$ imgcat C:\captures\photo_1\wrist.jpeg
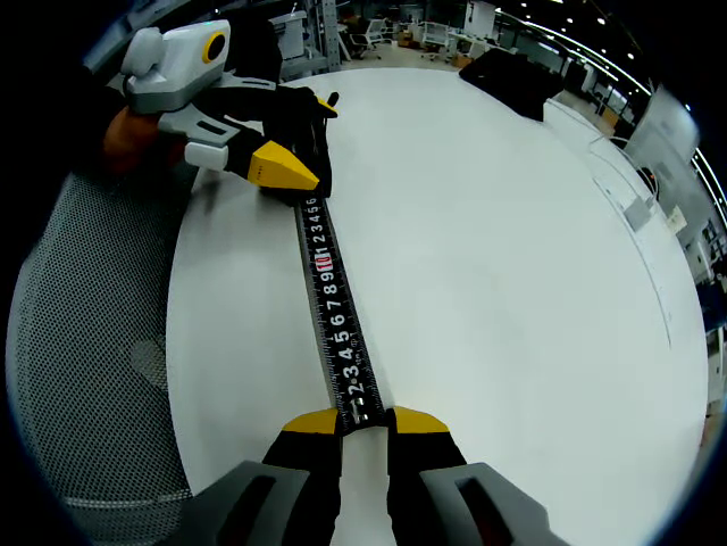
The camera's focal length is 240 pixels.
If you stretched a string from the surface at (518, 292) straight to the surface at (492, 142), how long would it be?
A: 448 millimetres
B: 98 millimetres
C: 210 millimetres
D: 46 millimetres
C
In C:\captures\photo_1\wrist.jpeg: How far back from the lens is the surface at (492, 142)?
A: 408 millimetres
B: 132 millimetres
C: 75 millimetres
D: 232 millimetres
D
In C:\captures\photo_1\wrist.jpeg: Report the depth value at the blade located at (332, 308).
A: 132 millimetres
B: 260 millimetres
A
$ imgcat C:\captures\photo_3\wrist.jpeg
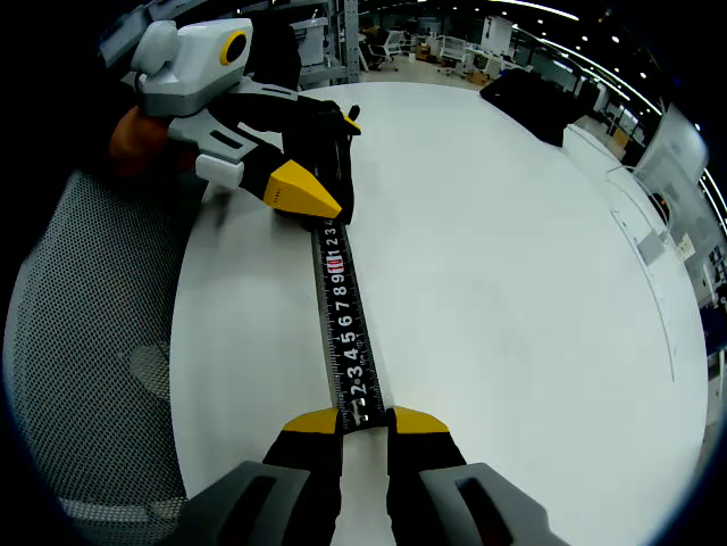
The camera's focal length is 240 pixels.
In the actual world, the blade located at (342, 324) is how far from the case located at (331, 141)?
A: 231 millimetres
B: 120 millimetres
B
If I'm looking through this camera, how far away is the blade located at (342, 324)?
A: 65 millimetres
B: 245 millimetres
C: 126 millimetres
C
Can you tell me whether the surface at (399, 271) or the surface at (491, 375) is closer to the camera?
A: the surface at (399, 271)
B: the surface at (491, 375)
B
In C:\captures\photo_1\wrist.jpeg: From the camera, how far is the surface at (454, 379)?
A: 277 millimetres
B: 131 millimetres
B
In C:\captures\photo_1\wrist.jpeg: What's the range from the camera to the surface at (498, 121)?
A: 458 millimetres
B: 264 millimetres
B
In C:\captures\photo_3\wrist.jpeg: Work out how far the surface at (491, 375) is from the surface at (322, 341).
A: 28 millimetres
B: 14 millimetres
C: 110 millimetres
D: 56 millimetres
C
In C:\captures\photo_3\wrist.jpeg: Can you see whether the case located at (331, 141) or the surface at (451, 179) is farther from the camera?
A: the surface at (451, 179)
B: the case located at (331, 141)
A
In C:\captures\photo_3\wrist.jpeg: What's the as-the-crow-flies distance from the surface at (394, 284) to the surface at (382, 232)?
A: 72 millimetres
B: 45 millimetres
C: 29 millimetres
B
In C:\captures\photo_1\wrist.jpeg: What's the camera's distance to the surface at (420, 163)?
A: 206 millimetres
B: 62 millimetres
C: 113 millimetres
A
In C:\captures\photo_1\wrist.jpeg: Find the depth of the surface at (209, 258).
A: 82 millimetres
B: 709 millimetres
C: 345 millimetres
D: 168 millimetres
D
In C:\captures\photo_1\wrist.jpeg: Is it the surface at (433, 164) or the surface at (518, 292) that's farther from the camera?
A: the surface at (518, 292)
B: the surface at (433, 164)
B
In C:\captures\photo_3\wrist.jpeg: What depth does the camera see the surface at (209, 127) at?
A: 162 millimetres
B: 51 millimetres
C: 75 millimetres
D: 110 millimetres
D
